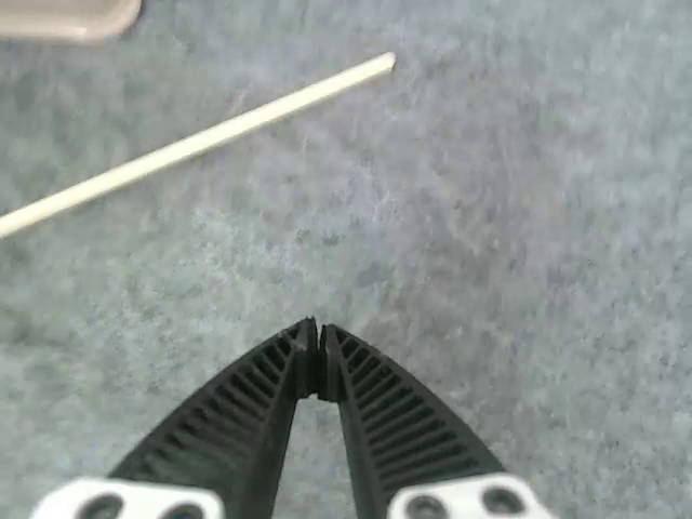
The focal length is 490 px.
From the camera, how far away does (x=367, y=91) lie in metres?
0.190

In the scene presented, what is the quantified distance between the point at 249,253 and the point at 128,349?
0.051 m

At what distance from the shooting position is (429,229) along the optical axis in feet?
0.602

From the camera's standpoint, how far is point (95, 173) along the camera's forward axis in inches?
6.75

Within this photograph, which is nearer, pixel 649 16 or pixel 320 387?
pixel 320 387

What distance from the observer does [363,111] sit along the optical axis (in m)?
0.188

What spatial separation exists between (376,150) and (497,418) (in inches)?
4.21

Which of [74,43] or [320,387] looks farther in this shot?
[74,43]

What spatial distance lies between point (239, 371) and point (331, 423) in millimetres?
68

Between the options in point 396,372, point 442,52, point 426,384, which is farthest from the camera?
point 442,52

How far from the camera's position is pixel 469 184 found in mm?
189

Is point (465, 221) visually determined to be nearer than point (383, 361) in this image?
No

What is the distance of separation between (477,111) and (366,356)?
120 millimetres

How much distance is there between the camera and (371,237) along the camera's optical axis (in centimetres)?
18.0

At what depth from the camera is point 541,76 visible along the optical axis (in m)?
0.201

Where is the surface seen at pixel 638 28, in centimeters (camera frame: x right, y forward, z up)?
(12.8, 21.2, 9.7)

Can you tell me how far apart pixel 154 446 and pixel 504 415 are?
13.0 centimetres

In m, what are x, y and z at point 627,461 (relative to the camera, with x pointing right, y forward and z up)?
(0.104, 0.179, -0.075)

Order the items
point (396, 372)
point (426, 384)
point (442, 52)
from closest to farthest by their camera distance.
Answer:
1. point (396, 372)
2. point (426, 384)
3. point (442, 52)

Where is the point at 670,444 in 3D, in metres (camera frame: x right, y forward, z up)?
(0.122, 0.182, -0.071)

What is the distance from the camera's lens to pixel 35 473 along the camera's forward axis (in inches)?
6.05

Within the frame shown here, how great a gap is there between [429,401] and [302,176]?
4.14 inches

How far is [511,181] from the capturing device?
191 mm
